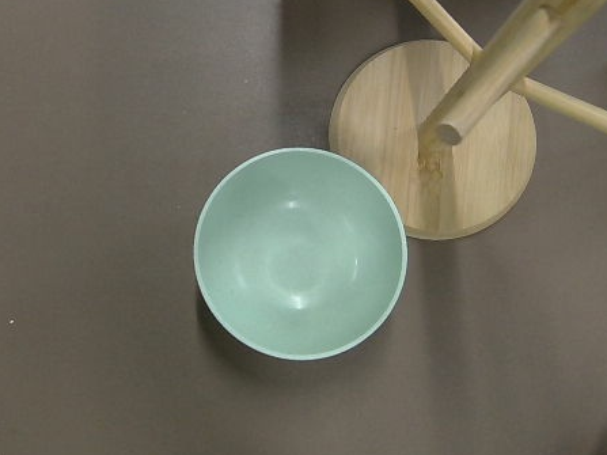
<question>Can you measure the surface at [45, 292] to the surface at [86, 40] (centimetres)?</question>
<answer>19.5 cm</answer>
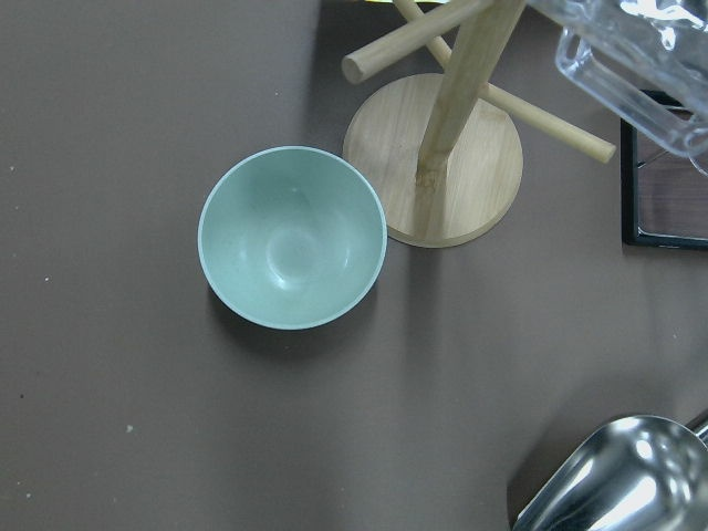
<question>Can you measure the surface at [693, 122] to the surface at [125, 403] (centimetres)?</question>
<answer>40.4 cm</answer>
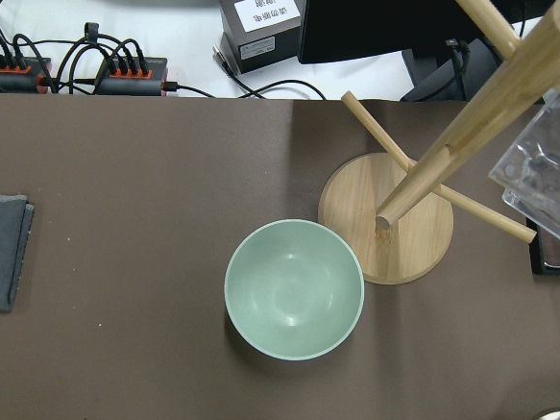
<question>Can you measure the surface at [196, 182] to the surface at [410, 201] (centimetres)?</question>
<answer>31.1 cm</answer>
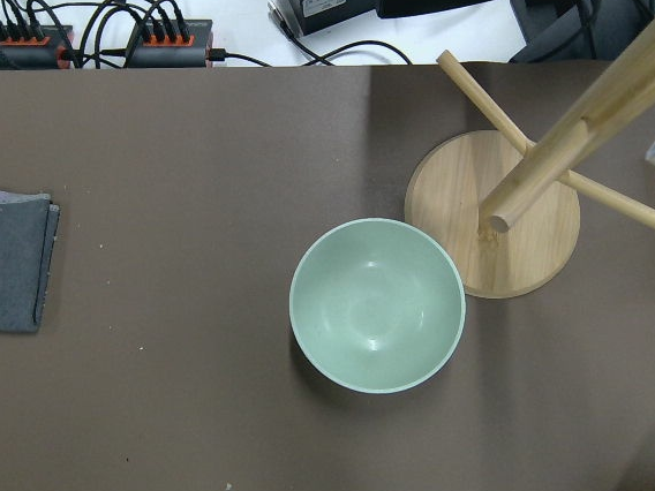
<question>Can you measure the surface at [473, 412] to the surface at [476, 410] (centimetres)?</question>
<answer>0.3 cm</answer>
